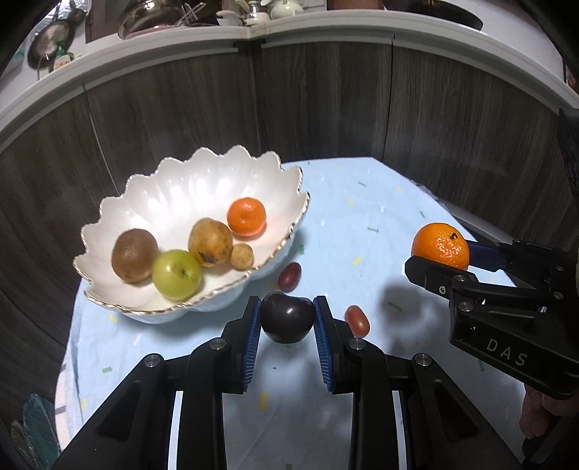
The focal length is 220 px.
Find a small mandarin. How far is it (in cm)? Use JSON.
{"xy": [247, 217], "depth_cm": 23.6}
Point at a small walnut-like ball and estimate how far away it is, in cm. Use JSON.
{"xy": [241, 256], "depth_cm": 21.1}
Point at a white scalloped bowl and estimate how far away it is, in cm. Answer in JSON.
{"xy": [174, 195], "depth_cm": 30.9}
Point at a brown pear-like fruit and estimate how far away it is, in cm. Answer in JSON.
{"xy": [210, 242], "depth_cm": 19.2}
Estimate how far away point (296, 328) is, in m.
0.11
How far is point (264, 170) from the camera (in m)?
0.29
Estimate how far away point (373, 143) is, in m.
0.43
